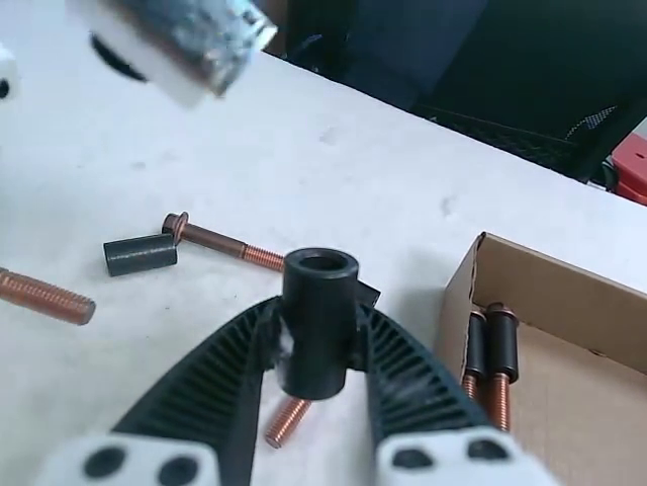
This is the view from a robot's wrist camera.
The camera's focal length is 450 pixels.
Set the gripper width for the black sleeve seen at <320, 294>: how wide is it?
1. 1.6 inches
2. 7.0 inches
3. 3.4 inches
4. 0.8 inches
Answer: 4.
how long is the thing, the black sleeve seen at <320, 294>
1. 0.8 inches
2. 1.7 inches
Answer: 2.
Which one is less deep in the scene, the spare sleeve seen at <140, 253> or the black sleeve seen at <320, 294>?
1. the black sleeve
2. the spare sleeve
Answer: 1.
